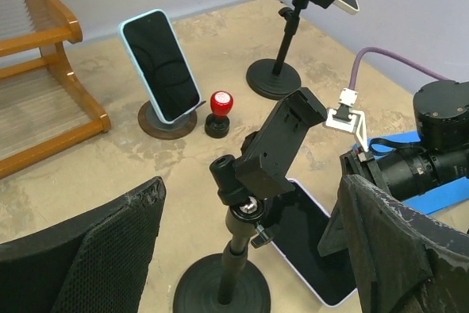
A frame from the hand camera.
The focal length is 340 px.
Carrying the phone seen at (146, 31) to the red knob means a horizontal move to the right in the frame.
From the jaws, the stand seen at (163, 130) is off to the left as seen in the photo.
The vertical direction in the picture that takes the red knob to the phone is up.
